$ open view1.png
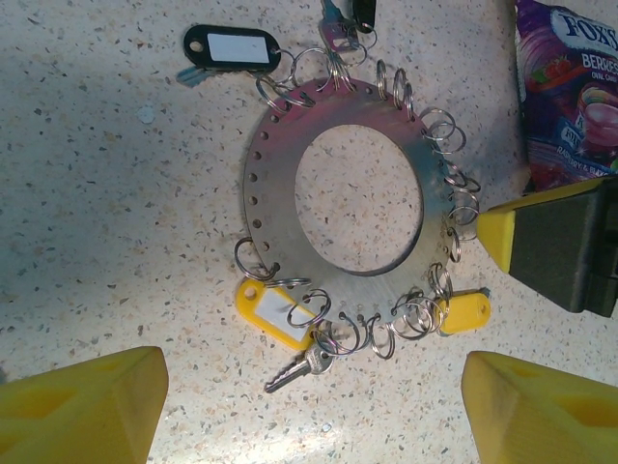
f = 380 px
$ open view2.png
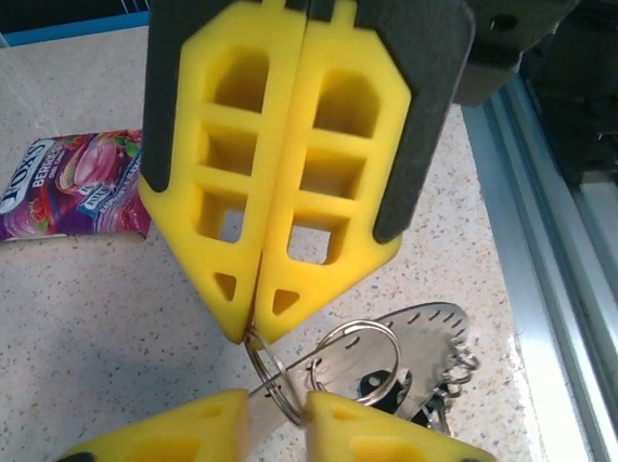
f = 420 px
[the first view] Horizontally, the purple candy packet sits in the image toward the right.
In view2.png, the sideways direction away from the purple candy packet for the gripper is right.
